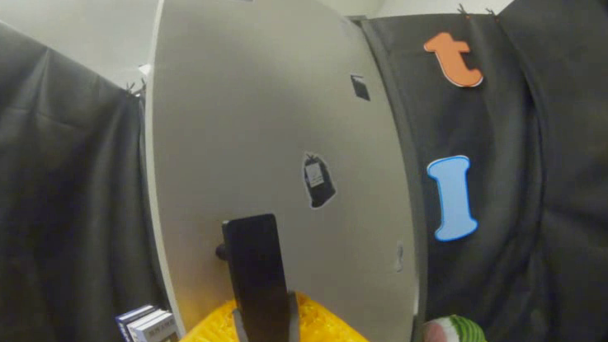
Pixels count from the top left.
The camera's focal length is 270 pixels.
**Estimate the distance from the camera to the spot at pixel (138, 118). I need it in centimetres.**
101.2cm

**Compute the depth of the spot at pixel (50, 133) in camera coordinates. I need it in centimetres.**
54.5cm

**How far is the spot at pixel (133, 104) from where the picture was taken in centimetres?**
99.4cm

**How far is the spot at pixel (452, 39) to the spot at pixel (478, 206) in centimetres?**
65.4cm

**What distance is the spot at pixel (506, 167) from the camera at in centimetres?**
68.0cm

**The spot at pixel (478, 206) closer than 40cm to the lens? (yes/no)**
no

